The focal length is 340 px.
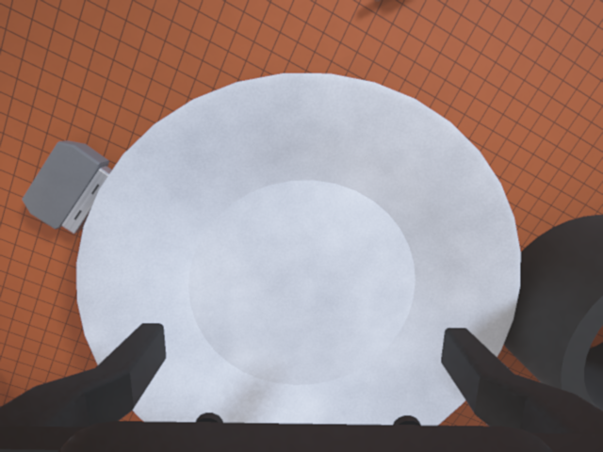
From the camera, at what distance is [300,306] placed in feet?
0.587

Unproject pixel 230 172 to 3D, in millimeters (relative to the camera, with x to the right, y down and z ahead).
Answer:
(-31, -24, 151)

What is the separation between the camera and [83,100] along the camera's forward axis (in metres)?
0.148

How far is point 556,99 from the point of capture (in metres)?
0.159

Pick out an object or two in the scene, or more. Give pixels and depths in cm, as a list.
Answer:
- plate (300, 254): 17.0 cm
- plug (67, 185): 14.8 cm

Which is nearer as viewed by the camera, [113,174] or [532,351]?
[113,174]

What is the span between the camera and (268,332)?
0.599 feet

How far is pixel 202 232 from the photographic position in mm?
163

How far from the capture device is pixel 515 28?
14.9 cm

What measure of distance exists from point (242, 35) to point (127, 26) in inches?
1.84

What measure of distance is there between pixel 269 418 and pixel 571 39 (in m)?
0.238

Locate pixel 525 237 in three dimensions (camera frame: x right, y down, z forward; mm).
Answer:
(117, 6, 179)

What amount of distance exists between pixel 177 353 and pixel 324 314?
0.258 ft

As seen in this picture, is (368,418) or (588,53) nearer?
(588,53)

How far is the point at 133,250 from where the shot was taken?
0.505 feet

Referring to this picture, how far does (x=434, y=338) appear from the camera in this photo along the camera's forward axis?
18.2cm

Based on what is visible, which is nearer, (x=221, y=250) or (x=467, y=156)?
(x=467, y=156)
